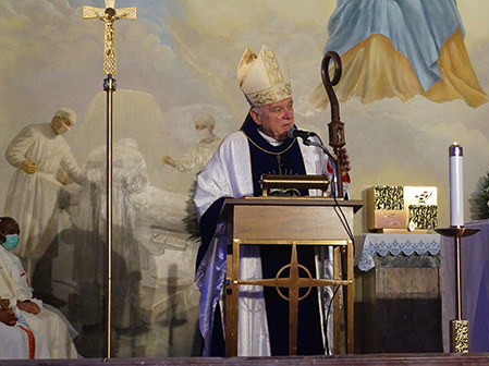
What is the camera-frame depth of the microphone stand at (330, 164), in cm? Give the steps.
Opposite edges: (307, 134), (339, 197)
Physical size across the view ~ 38.3 cm
Apparent size = sqrt((339 - 307)**2 + (197 - 134)**2) = 71 px
Focal length ~ 860 px
Distance from the camera = focal length * physical size / apparent size = 860 * 38.3 / 71 = 463.9 cm
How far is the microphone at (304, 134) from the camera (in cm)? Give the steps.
Opposite edges: (289, 130), (320, 140)
Physical size across the view ~ 18.1 cm
Apparent size = sqrt((320 - 289)**2 + (140 - 130)**2) = 33 px
Distance from the camera = focal length * physical size / apparent size = 860 * 18.1 / 33 = 471.7 cm
